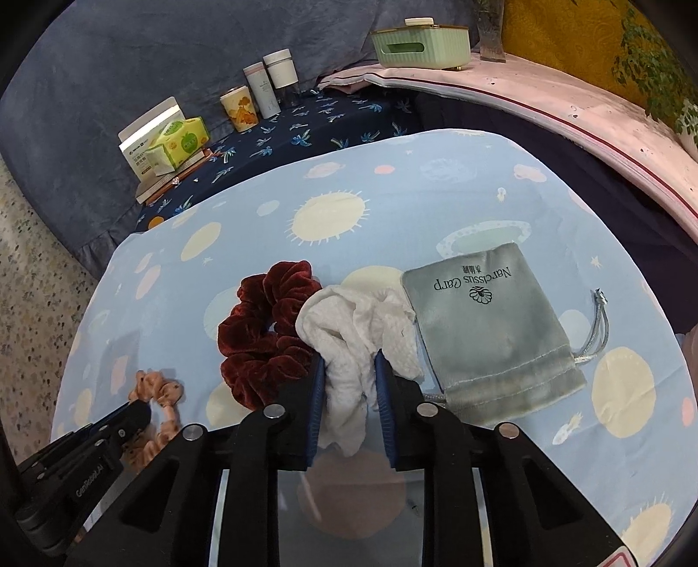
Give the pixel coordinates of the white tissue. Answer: (353, 331)
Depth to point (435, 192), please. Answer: 201 mm
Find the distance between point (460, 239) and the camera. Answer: 166 mm
